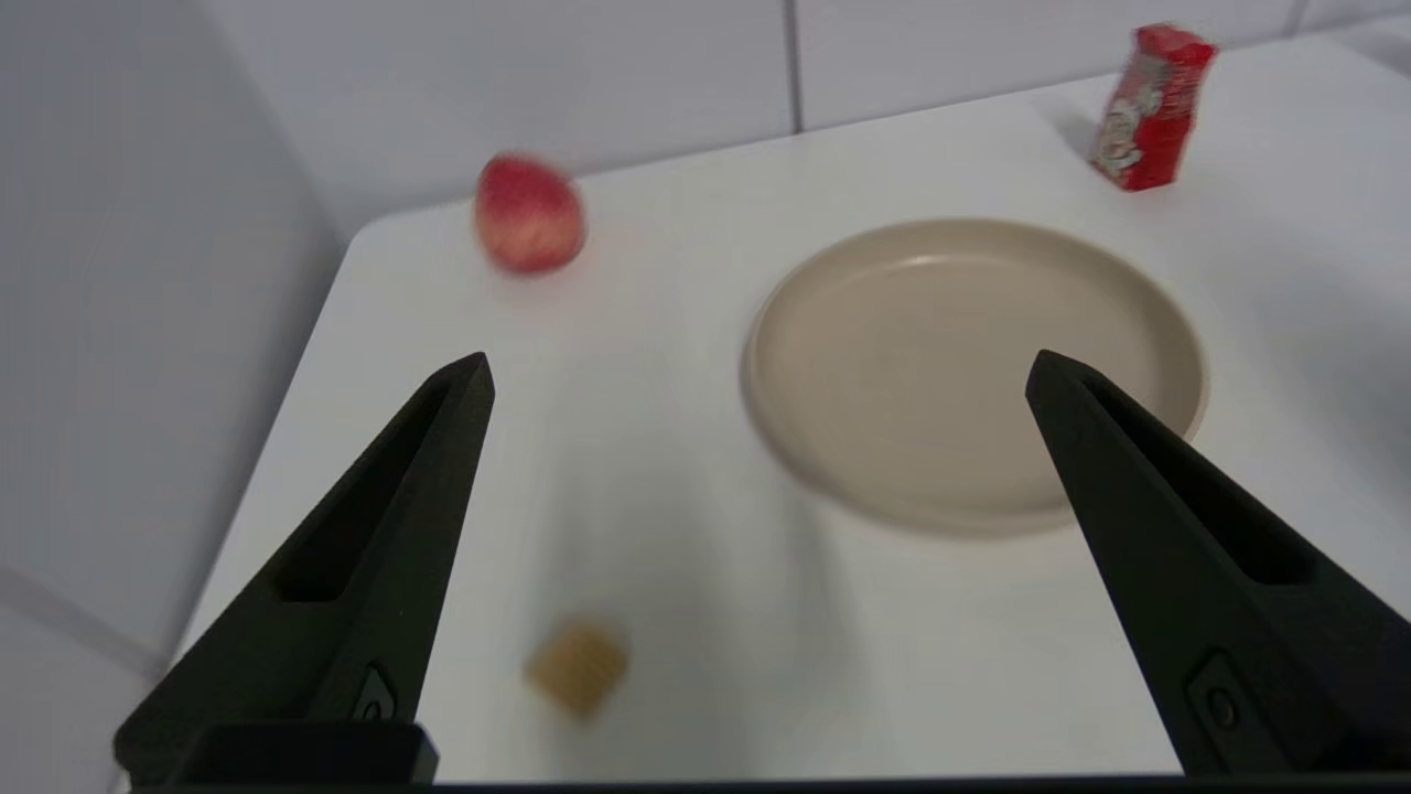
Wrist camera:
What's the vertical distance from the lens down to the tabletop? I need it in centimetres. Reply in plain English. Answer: The camera is at 27.9 cm.
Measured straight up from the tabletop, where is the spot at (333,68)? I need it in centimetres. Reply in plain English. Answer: It's 11.2 cm up.
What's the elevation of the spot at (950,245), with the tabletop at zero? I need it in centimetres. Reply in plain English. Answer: Its height is 1.7 cm.
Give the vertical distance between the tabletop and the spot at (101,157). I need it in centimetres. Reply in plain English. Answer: Its height is 14.9 cm.
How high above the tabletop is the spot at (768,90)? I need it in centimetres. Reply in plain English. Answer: Its height is 3.3 cm.
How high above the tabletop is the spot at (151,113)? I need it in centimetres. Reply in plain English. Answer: Its height is 14.7 cm.
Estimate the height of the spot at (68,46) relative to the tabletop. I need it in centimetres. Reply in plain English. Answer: Its height is 19.1 cm.
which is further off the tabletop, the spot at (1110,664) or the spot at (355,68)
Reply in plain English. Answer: The spot at (355,68) is higher.
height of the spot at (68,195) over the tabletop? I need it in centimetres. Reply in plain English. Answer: It's 14.8 cm up.
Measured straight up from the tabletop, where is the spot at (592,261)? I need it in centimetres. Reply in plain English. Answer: Its height is 0.0 cm.
